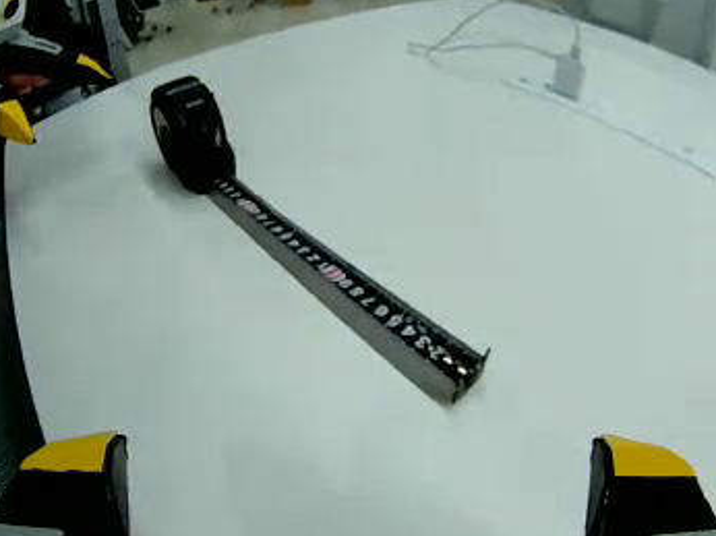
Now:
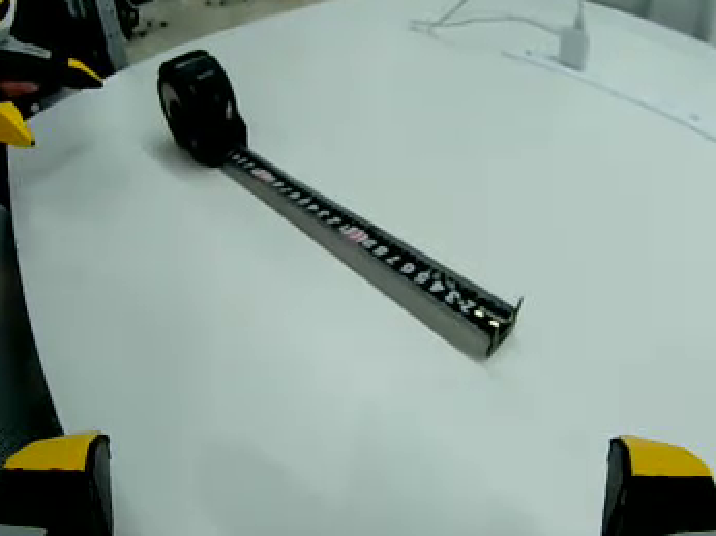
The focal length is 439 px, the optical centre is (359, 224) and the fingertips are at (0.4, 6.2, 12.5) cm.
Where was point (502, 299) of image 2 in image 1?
[471, 347]
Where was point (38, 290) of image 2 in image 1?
[27, 301]
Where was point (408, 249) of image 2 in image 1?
[383, 291]
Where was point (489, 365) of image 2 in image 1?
[455, 410]
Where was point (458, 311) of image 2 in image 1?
[427, 357]
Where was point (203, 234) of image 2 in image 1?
[187, 260]
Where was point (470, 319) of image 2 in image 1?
[438, 365]
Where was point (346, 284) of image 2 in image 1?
[321, 321]
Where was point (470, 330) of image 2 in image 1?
[438, 375]
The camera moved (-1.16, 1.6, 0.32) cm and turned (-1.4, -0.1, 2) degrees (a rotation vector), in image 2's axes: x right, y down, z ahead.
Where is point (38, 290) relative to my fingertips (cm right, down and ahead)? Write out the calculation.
In image 1: (27, 301)
Lens distortion: too large to triangulate
Depth by eye ≈ 23.4 cm
Right of the camera ≈ -21.5 cm
Down from the camera ≈ 4.4 cm
Offset = (right, down, depth) - fingertips = (-21.5, 4.4, 23.4) - (0.4, 6.2, 12.5) = (-21.9, -1.8, 10.9) cm
Between the fingers? no
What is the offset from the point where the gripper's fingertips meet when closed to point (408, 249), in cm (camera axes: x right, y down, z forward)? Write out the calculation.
In image 1: (383, 291)
Lens distortion: small
Without the rotation = (383, 291) rotated by (1.4, 0.1, -2) degrees = (386, 279)
Parallax in y = 279 - 249 = 30 px
Pixels from centre = 279 - 224 = 55 px
Depth = (focal length × move down - pixels from centre × move ahead) / parallax = (439 × 1.6 - 55 × 0.32) / 30 = (702.4 - 17.6) / 30 = 684.8 / 30 = 22.8 cm
Right of the camera = (x - centre x) × depth / focal length = (408 - 359) × 22.8 / 439 = 2.5 cm
Down from the camera = (y - centre y) × depth / focal length = (249 - 224) × 22.8 / 439 = 1.3 cm
Offset = (right, down, depth) - fingertips = (2.5, 1.3, 22.8) - (0.4, 6.2, 12.5) = (2.1, -4.9, 10.3) cm
Between the fingers? no
